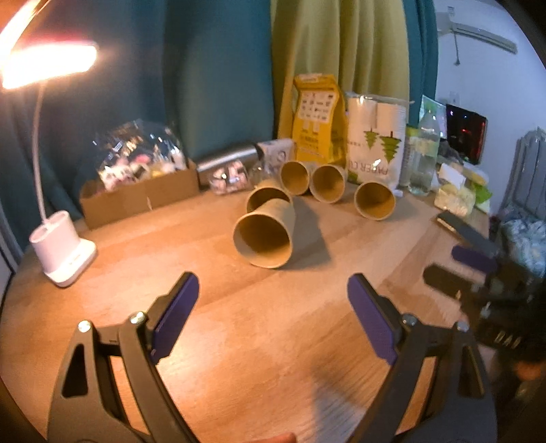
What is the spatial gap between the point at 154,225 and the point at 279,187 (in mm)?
225

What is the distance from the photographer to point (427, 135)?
0.351m

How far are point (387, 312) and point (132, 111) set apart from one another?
0.519 m

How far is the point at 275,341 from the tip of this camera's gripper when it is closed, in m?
0.085

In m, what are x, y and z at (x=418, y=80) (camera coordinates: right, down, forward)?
(0.841, -0.809, 0.750)

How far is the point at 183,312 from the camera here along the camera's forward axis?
90 mm

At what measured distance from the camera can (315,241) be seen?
0.297 metres

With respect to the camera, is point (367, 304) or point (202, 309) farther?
point (202, 309)

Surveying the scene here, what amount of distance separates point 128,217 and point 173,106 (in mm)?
270

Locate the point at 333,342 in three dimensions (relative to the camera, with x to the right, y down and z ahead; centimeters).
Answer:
(5.9, 11.3, 16.6)

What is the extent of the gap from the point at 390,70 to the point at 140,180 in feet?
3.139

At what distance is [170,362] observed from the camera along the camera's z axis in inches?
5.57

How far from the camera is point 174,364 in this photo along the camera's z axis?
0.461 feet

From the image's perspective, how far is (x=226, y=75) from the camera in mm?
384

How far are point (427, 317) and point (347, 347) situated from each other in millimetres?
109

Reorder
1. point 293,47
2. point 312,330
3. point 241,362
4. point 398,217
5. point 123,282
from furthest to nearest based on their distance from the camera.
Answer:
point 293,47
point 398,217
point 123,282
point 312,330
point 241,362

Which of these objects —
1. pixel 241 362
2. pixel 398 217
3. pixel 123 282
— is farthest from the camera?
pixel 398 217

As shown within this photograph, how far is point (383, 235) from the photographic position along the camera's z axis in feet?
1.005

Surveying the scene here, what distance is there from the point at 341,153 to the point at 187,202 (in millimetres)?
389

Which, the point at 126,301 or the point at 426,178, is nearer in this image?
the point at 126,301

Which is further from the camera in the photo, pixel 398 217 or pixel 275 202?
pixel 398 217

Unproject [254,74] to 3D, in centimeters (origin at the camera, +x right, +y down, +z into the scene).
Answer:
(-4.1, -36.7, 42.3)

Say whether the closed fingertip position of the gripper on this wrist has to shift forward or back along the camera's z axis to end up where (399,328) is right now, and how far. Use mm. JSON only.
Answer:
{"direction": "back", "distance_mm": 66}

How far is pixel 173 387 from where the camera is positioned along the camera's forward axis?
0.396ft

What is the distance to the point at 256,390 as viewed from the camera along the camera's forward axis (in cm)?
12.8

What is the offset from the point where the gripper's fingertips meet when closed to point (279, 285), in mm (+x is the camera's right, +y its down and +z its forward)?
(11, 37, 100)

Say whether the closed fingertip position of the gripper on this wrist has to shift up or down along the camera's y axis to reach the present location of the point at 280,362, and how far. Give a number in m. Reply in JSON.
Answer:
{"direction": "down", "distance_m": 0.087}
